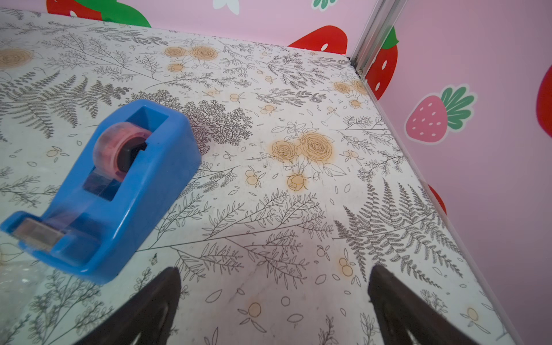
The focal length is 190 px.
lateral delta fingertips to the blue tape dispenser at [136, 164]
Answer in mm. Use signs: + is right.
-92
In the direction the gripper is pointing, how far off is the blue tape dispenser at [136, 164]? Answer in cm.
5.4
